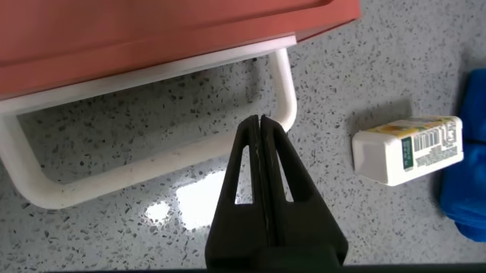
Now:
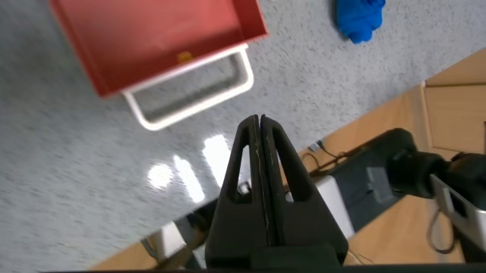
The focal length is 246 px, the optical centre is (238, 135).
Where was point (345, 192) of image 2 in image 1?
out of view
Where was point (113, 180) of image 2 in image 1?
out of view
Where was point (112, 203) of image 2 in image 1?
out of view
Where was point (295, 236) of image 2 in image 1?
on the gripper
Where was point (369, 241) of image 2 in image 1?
out of view
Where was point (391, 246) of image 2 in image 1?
out of view
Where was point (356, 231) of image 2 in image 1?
out of view
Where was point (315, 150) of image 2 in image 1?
hidden
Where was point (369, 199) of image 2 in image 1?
out of view
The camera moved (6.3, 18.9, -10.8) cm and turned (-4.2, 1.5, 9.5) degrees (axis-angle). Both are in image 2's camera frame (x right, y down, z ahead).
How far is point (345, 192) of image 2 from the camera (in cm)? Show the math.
Same point in image 1: out of view, so can't triangulate
Depth ≈ 47.2 cm
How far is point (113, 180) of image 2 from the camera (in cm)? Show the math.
Same point in image 1: out of view, so can't triangulate
Depth ≈ 30.1 cm
